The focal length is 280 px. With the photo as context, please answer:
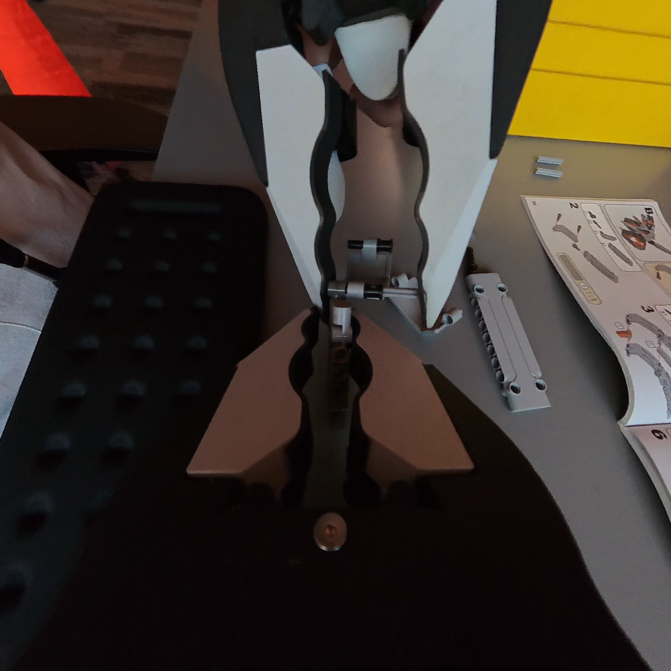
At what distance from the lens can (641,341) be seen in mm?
169

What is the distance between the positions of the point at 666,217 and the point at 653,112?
0.094 m

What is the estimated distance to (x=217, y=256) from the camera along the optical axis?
15.4cm

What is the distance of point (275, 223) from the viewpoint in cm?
19.4

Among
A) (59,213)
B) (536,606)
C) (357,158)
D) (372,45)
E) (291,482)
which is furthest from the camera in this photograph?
(357,158)

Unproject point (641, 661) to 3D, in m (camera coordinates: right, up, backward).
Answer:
(0.044, -0.046, -0.040)

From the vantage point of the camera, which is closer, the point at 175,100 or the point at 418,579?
the point at 418,579

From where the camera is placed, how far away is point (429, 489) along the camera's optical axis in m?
0.061

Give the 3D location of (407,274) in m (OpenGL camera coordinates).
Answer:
(0.048, 0.041, -0.189)

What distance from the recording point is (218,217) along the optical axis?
16.4 centimetres

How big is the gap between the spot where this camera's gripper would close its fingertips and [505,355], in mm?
106

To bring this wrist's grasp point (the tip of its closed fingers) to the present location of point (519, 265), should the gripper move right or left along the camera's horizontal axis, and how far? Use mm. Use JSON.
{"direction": "right", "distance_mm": 134}

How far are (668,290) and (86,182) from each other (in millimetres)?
582

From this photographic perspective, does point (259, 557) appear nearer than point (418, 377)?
Yes

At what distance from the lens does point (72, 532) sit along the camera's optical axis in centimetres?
10.2

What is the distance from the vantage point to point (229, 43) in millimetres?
96

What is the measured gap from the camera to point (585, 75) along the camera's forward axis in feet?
0.702

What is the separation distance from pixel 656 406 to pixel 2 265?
0.362 metres

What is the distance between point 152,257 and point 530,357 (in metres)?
0.220

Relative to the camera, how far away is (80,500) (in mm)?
106

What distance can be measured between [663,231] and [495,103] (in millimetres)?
267

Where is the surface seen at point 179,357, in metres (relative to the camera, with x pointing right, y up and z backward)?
(-0.072, -0.010, -0.130)

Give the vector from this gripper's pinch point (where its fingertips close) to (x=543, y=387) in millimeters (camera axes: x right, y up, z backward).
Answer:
(121, -43, -8)

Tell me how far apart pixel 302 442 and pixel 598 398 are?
193 mm

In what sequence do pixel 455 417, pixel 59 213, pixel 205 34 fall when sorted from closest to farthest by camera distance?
pixel 455 417, pixel 59 213, pixel 205 34

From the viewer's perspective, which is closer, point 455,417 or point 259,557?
point 259,557

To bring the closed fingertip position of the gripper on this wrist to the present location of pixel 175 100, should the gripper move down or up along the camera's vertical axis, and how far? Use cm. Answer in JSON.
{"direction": "up", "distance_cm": 17.7}
